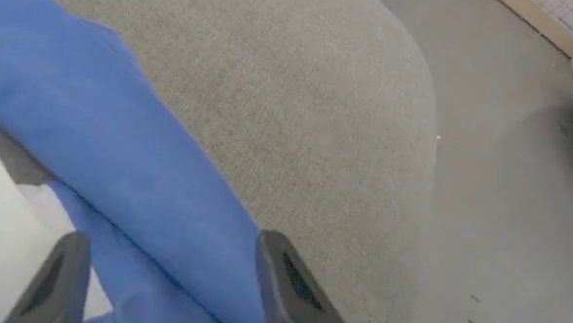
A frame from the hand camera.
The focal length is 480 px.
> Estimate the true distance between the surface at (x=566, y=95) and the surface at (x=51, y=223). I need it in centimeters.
225.9cm.
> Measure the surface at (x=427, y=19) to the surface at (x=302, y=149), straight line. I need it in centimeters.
162.9cm.
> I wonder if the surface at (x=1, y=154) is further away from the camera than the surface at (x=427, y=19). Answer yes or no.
No.
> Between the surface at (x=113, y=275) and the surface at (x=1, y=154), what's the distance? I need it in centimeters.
5.6cm.
